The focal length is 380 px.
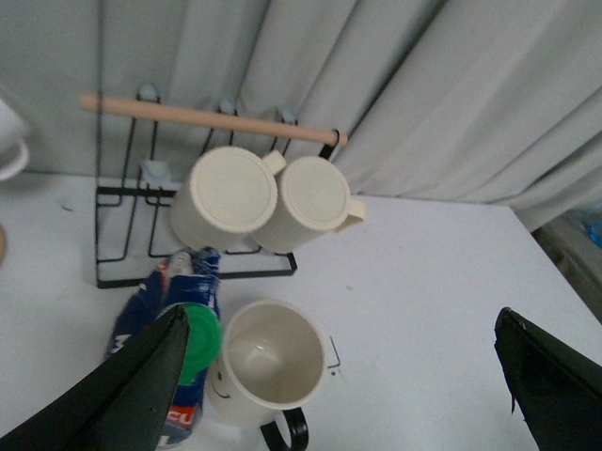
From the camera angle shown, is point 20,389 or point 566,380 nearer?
point 566,380

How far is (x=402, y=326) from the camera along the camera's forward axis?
1.640ft

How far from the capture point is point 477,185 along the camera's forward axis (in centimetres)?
66.9

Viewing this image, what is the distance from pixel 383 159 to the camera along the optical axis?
0.526 m

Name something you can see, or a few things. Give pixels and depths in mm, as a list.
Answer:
- milk [201, 344]: 175 mm
- cup [267, 362]: 384 mm

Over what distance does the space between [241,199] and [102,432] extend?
243 millimetres

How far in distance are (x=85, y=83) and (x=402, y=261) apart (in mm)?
463

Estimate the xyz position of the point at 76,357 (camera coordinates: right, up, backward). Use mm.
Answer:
(-195, -110, -323)

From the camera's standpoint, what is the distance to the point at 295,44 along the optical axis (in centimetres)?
34.8

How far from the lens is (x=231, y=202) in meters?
0.295

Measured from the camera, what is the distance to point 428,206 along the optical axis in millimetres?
712

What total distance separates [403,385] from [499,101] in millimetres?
381

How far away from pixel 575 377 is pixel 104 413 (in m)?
0.088

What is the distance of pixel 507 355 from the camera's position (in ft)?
0.305

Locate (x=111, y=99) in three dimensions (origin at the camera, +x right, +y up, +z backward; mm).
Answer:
(-142, 99, -279)

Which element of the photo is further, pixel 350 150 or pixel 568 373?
pixel 350 150

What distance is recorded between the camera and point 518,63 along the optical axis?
0.438 metres

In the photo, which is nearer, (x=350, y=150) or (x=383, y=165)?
(x=350, y=150)
